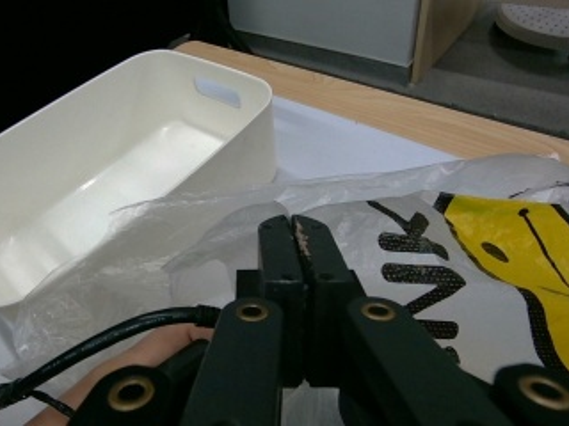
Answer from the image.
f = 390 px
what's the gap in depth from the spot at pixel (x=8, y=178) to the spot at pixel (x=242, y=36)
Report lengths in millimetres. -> Estimated 1527 mm.
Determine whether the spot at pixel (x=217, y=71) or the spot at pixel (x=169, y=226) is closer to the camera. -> The spot at pixel (x=169, y=226), by the look of it.
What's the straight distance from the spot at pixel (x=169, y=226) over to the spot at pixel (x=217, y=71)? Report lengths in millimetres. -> I get 181 mm.
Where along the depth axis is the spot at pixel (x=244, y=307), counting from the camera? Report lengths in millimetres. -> About 69 mm.
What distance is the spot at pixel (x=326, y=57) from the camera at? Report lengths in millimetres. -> Roughly 1681 mm from the viewpoint.
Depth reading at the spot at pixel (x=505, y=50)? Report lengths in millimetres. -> Somewhere near 1596 mm.
